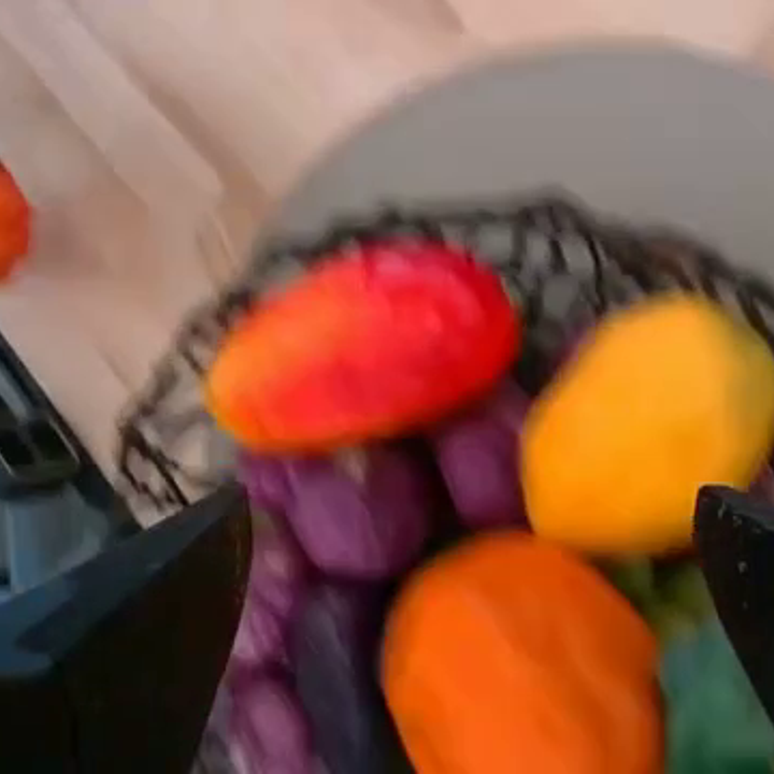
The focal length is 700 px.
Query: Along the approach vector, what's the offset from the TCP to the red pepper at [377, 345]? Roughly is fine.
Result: About 10 centimeters.
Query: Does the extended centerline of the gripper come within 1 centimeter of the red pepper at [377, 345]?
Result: No.
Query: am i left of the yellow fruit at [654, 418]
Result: Yes.
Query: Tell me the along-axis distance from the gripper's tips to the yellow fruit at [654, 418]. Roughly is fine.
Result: About 6 centimeters.
